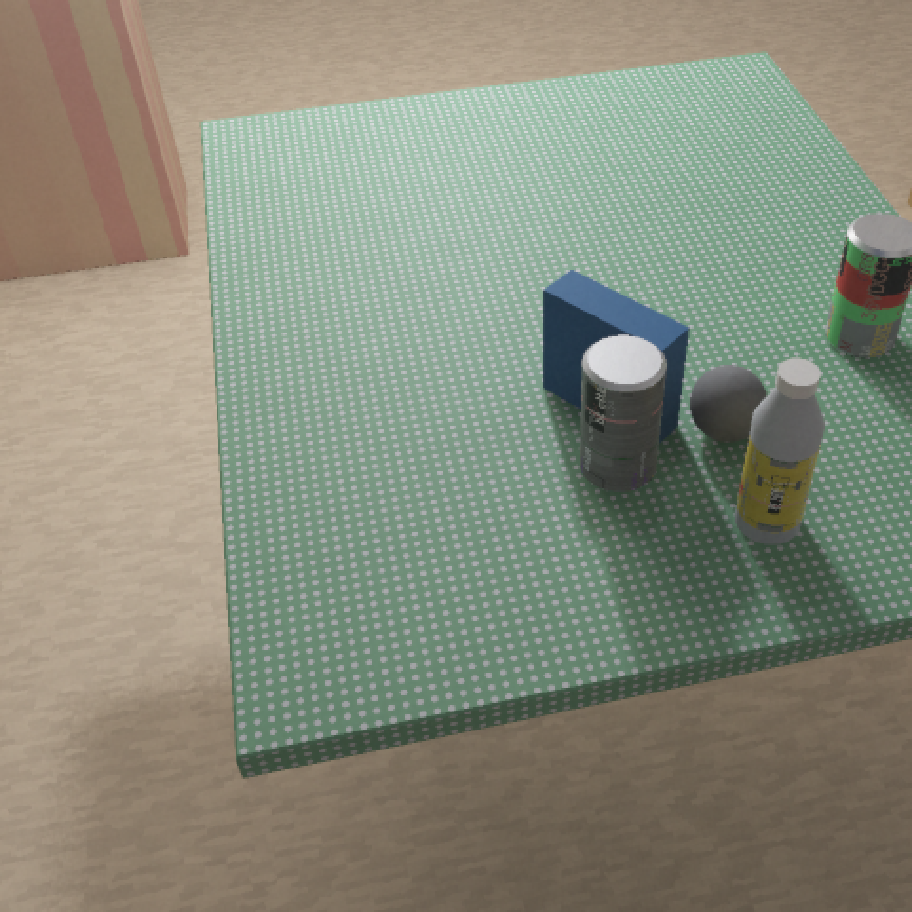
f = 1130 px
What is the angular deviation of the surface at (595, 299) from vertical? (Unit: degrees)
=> 90 degrees
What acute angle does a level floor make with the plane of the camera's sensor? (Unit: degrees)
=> 44 degrees
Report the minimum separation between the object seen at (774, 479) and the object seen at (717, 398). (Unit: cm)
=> 4.7 centimetres
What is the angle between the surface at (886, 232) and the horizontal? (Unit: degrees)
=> 0 degrees
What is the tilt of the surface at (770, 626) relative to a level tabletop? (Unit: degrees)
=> 0 degrees
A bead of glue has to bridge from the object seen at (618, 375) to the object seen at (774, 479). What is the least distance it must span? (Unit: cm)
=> 7.5 centimetres
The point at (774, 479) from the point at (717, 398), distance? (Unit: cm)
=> 11.6 centimetres
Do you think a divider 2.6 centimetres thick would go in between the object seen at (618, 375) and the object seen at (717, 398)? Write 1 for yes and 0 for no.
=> 1
